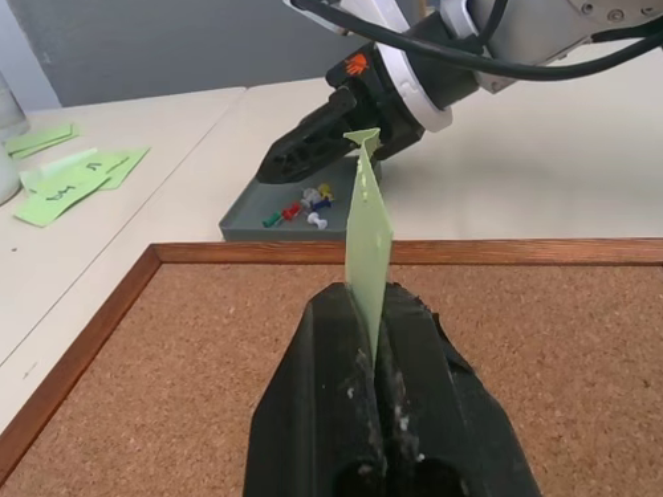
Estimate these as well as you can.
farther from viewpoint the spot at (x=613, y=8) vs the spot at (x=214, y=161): The spot at (x=214, y=161)
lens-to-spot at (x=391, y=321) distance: 0.075 meters
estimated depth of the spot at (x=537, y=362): 0.202 meters
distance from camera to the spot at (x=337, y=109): 0.291 meters
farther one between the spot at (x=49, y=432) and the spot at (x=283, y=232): The spot at (x=283, y=232)
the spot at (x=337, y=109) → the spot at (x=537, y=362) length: 0.169 meters
